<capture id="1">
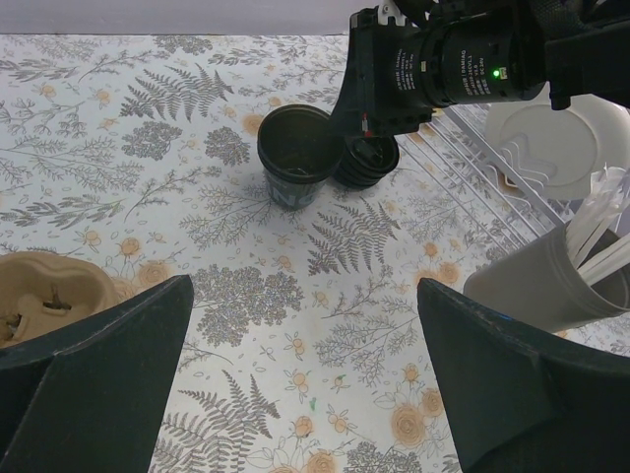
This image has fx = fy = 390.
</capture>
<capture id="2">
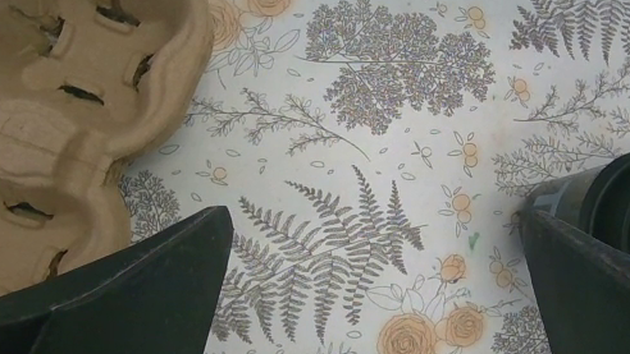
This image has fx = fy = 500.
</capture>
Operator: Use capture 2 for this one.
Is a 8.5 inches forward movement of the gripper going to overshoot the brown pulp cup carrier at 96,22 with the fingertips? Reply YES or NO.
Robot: YES
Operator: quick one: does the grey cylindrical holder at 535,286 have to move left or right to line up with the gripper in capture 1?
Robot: left
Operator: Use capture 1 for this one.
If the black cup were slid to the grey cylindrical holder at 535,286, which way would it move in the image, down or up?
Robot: down
